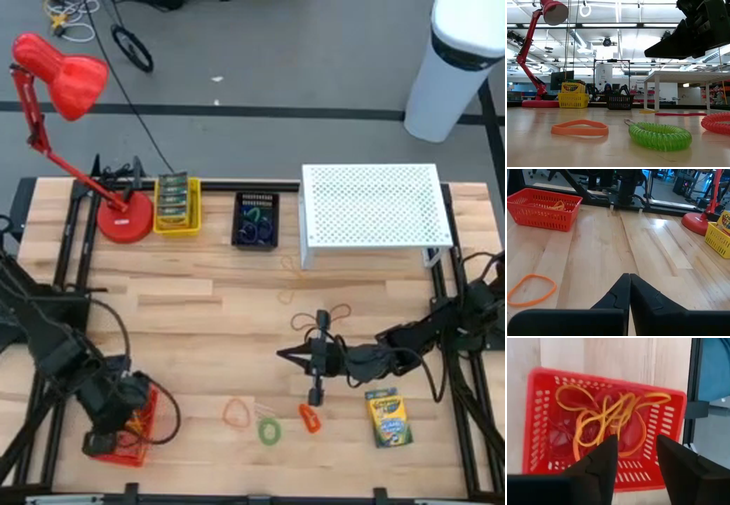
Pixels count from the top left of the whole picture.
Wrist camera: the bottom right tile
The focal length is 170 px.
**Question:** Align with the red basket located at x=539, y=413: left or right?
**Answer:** left

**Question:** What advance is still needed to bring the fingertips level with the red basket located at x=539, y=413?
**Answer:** 0.047 metres

